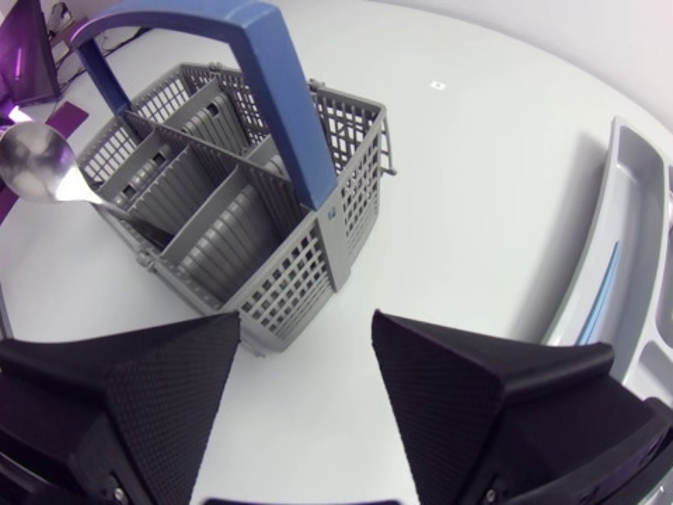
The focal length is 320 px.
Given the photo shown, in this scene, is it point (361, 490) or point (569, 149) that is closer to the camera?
point (361, 490)

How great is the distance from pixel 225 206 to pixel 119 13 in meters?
0.133

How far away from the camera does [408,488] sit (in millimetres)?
177

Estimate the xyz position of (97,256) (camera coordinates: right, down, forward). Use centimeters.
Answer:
(-27.4, 0.8, 29.3)

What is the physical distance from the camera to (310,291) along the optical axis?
203 mm

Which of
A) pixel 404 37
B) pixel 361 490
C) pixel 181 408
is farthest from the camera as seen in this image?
pixel 404 37

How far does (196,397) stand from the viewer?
71 millimetres

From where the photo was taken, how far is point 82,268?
28.7 centimetres

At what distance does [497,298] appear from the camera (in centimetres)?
23.3

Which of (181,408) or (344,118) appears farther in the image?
(344,118)

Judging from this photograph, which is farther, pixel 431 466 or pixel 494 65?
pixel 494 65

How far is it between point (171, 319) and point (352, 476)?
198mm

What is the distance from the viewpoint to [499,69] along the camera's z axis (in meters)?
0.369

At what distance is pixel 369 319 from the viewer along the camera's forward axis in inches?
9.37

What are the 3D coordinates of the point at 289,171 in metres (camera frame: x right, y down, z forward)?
(-0.020, -0.035, 0.135)

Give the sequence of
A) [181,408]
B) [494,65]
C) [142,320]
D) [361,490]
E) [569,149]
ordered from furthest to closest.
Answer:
[494,65] > [569,149] > [142,320] > [361,490] > [181,408]

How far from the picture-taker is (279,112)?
0.105m

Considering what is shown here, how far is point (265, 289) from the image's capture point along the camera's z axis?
15.3 cm

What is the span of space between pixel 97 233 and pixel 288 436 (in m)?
0.317

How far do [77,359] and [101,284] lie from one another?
31.6cm

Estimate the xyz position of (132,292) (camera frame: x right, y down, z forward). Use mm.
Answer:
(-200, 42, 268)

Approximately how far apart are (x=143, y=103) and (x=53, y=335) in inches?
11.09

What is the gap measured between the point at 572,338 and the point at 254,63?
0.941ft
